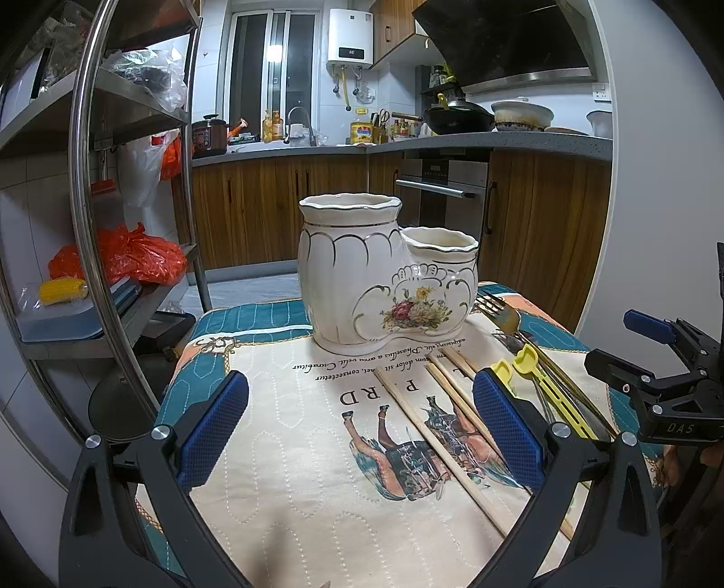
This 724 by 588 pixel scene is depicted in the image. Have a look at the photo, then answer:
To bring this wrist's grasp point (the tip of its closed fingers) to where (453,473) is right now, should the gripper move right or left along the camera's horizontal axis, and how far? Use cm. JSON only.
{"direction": "right", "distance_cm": 5.8}

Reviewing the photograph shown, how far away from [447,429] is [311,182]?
5.179ft

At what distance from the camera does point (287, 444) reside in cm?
15.8

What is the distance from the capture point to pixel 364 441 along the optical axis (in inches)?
6.47

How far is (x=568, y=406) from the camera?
0.164 meters

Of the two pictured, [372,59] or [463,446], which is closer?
[463,446]

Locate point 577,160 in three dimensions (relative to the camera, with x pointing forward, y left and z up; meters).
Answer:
(0.377, -0.441, 0.274)

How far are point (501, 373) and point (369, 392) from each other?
111 millimetres

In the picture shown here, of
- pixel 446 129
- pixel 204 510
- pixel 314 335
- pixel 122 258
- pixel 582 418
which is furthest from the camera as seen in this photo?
pixel 446 129

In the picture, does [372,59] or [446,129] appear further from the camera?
[372,59]

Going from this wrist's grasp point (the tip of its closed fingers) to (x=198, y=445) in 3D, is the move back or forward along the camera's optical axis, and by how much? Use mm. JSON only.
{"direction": "back", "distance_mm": 65}

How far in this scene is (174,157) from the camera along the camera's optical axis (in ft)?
3.312

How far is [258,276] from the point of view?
1.672 meters

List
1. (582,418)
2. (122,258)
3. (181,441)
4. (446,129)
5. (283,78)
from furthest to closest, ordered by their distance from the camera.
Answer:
(283,78)
(446,129)
(122,258)
(582,418)
(181,441)

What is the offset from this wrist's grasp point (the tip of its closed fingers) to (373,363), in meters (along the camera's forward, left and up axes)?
(0.107, -0.013, -0.023)

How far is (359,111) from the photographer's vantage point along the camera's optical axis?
1711 mm

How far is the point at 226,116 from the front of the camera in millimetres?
1668

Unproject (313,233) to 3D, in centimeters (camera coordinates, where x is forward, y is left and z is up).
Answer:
(20.7, 3.4, 4.8)

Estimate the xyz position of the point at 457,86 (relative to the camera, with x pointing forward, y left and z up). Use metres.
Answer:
(1.234, -0.593, 1.265)

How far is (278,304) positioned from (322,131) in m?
1.995

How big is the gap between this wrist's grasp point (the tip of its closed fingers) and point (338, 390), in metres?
0.087

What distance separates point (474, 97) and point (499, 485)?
180.0 cm

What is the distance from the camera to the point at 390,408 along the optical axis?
19.1 centimetres

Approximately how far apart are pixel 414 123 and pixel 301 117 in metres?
0.854

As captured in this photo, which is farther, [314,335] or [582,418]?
[314,335]

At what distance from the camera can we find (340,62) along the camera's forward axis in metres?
1.510

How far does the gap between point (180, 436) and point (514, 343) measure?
0.288 metres
